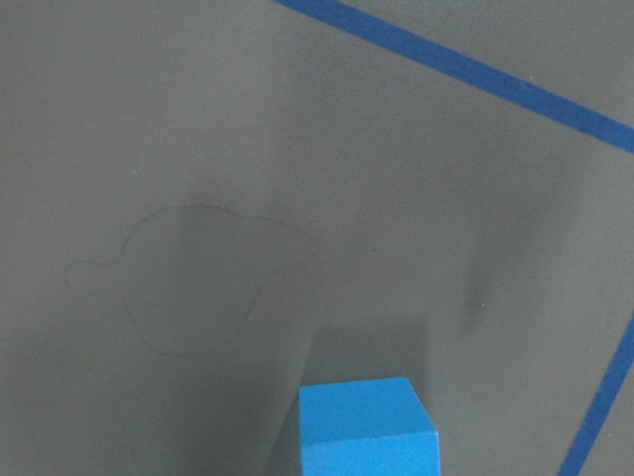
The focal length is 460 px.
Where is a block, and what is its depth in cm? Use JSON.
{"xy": [368, 432], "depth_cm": 16.1}
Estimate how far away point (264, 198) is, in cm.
19.9
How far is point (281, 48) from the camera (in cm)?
19.1
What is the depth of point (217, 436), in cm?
21.1
